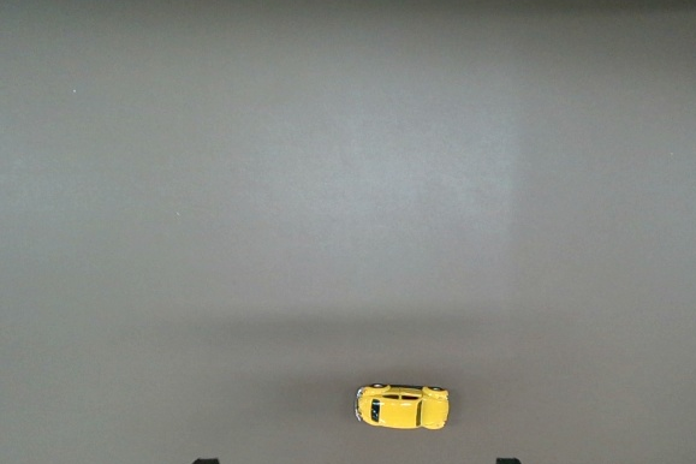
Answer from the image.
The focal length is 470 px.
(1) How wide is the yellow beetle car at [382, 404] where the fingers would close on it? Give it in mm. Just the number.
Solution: 47
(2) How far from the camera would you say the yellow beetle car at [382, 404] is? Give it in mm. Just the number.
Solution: 527
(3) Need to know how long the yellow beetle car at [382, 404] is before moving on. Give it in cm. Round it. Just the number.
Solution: 11
